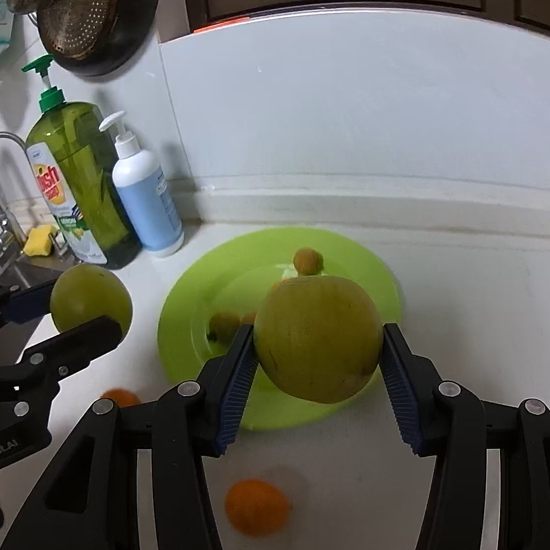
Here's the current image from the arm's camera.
<question>If one person said the green dish soap bottle near x=73, y=158 is left of the round green fruit near x=318, y=328 and another said the round green fruit near x=318, y=328 is left of the green dish soap bottle near x=73, y=158, which claim would be wrong, the first claim or the second claim?
A. the second claim
B. the first claim</question>
<answer>A.</answer>
<question>Suppose a calibration error shifted a marker from the round green fruit near x=318, y=328 to the green dish soap bottle near x=73, y=158. In which direction is the shift, right or left?
A. left
B. right</question>
<answer>A.</answer>
